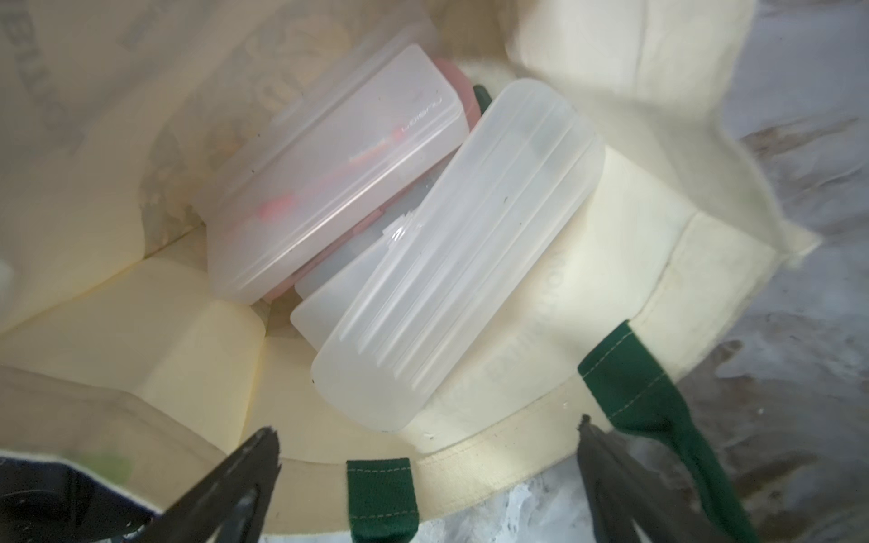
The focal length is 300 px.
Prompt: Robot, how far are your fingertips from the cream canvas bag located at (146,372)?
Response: 0.149 m.

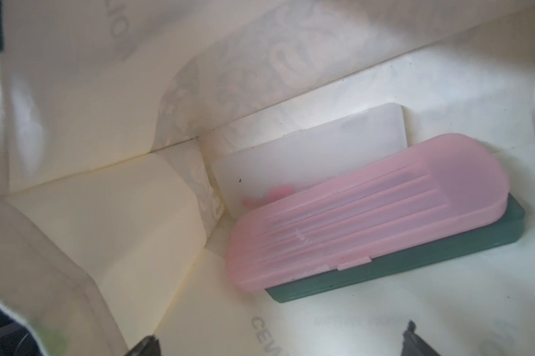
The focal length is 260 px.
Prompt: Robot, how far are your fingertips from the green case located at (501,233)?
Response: 0.177 m.

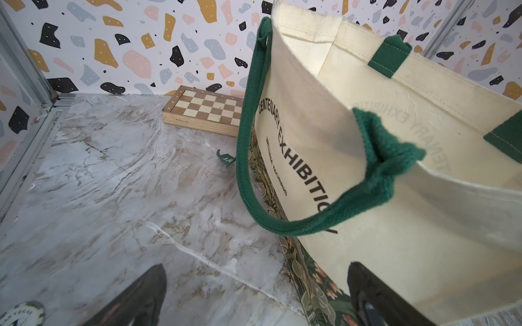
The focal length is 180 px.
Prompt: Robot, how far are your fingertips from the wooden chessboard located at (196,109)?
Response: 0.385 m.

